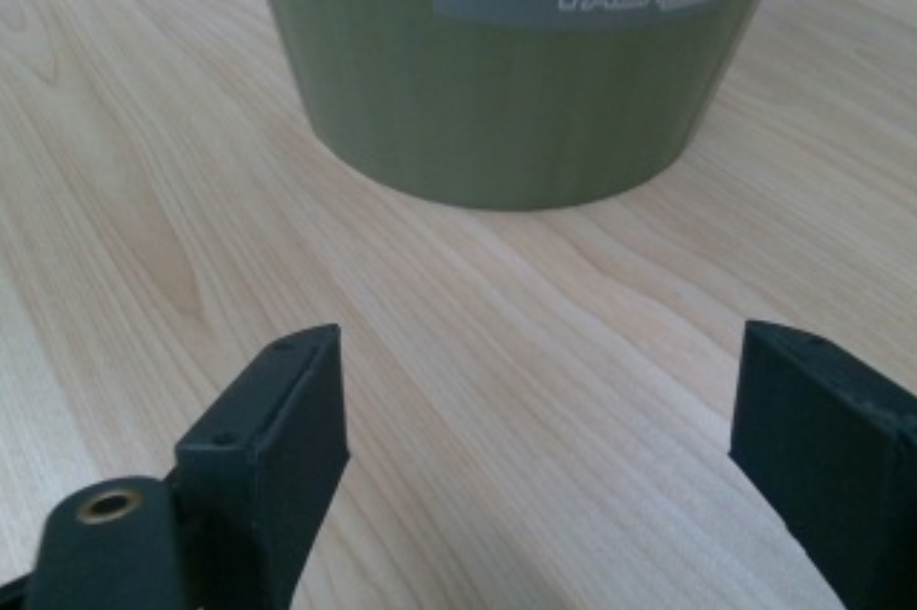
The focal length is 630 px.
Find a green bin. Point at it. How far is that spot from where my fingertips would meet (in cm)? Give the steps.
Where the fingertips would meet: at (532, 351), depth ≈ 11.2 cm
Green bin: at (508, 90), depth ≈ 16.9 cm
Forward = object depth - fingertip depth = 16.9 - 11.2 = 5.7 cm
Right of the fingertips ≈ -0.2 cm
Down from the fingertips ≈ -6.8 cm
Total distance = √(forward² + right² + down²) = √(5.7² + (-0.2)² + (-6.8)²) = 8.9 cm
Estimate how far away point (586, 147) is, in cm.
19.2
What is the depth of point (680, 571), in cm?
14.3
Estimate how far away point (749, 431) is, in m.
0.095
